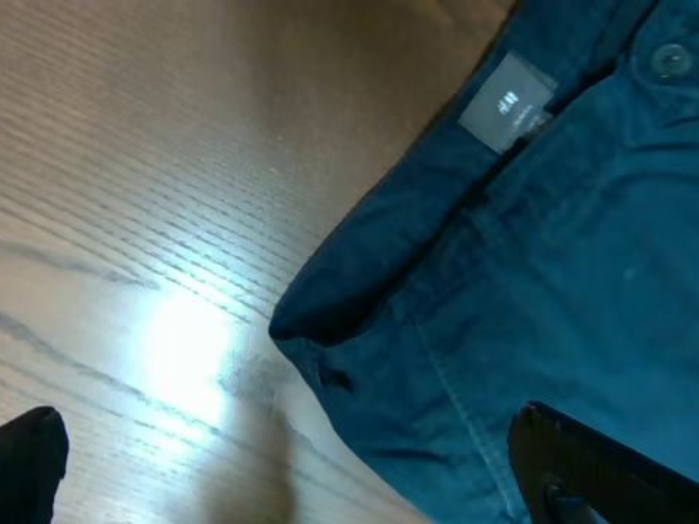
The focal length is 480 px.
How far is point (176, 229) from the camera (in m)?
0.253
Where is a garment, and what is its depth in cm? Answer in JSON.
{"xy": [529, 275], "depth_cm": 25.6}
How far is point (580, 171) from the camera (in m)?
0.241
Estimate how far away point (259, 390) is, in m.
0.279
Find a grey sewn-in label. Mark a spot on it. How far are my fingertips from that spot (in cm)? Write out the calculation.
Where the fingertips would meet: at (284, 430), depth ~ 9.5 cm
Grey sewn-in label: at (504, 114), depth ~ 23.4 cm
Forward = object depth - fingertip depth = 23.4 - 9.5 = 13.9 cm
Right of the fingertips ~ 10.8 cm
Down from the fingertips ~ -10.8 cm
Total distance = sqrt(forward**2 + right**2 + down**2) = sqrt(13.9**2 + 10.8**2 + (-10.8)**2) = 20.7 cm
